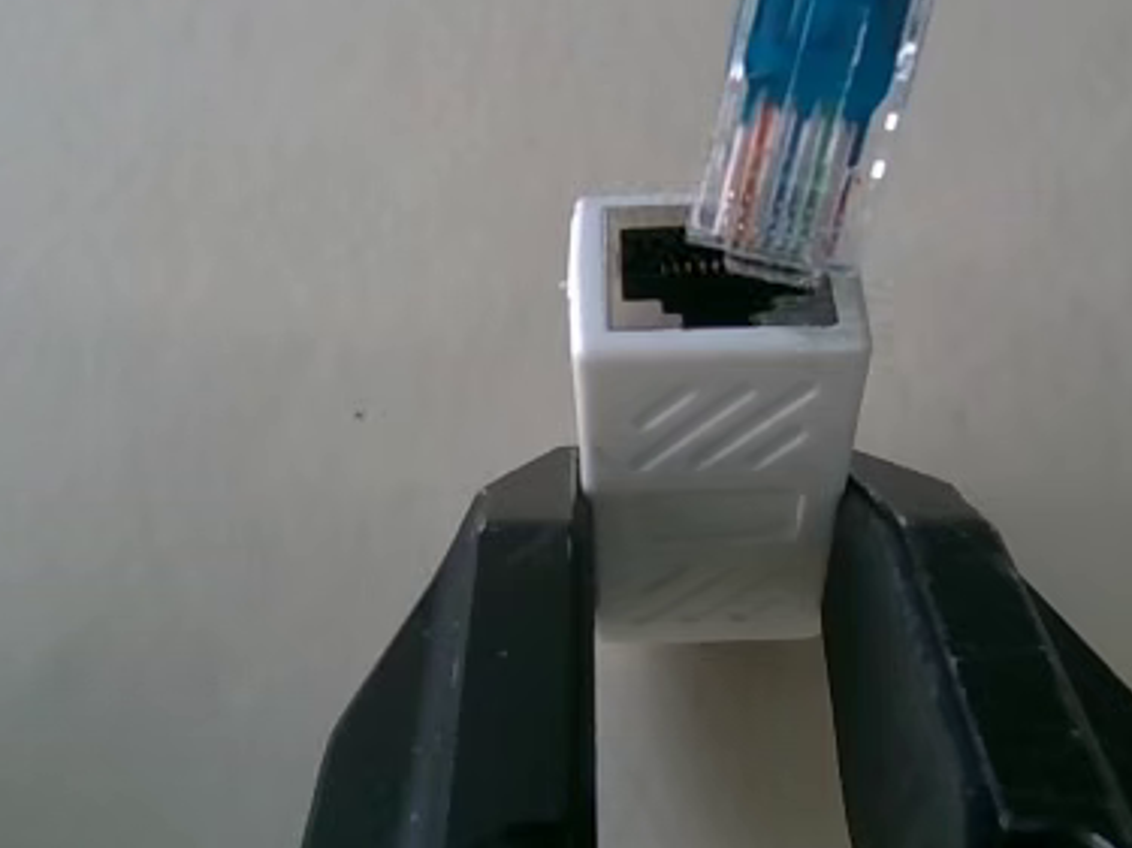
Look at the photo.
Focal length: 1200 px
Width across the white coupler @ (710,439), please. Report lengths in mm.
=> 20 millimeters wide.
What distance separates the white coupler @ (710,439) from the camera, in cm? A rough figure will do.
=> The camera is 9 centimeters from the white coupler @ (710,439).
